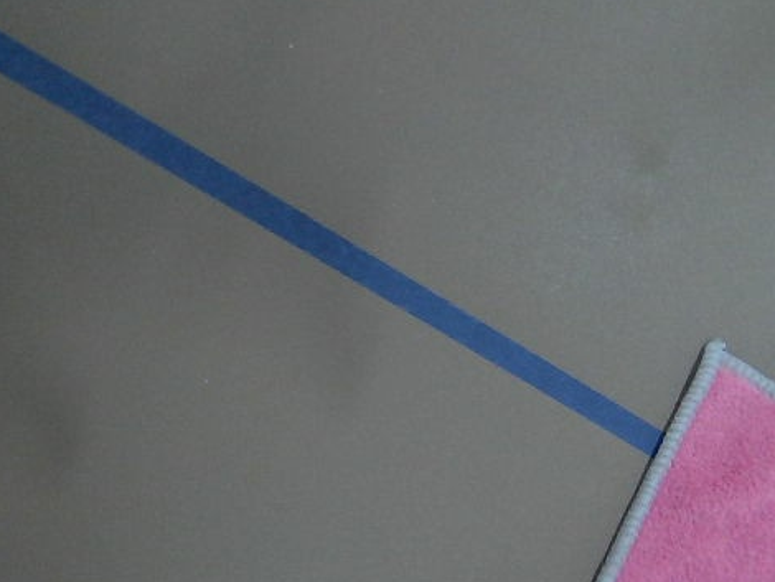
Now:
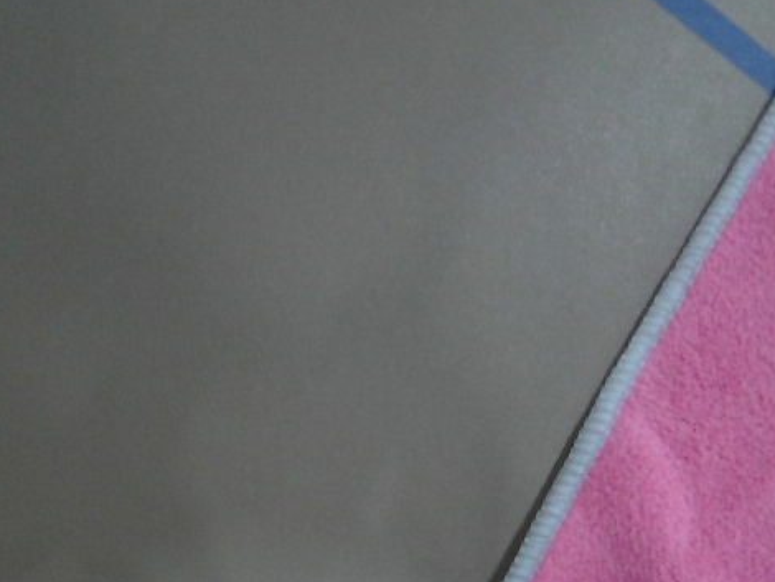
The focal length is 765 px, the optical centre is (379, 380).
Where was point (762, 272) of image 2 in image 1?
[671, 554]
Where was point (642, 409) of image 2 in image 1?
out of view
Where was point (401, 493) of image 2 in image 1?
out of view
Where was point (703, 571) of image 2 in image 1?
out of view
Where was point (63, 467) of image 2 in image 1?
out of view
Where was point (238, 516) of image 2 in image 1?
out of view
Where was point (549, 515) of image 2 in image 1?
out of view
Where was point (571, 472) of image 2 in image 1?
out of view
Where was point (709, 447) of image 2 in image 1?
out of view
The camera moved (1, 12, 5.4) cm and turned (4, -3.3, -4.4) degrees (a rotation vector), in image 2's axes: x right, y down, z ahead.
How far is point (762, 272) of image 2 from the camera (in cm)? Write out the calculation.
In image 1: (671, 554)
Lens distortion: small
With the camera's turn undone = (671, 554) rotated by (-4, 3.3, 4.4) degrees = (712, 641)
Shift in y = 641 − 272 = 369 px
Pixels from centre = 641 − 380 = 261 px
Depth = (focal length × move down − pixels from centre × move ahead) ÷ shift = (765 × 12 − 261 × 5.4) ÷ 369 = (9180 − 1409.4) ÷ 369 = 7770.6 ÷ 369 = 21.1 cm
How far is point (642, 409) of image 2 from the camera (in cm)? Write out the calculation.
In image 1: out of view, so can't triangulate
Depth ≈ 20.1 cm
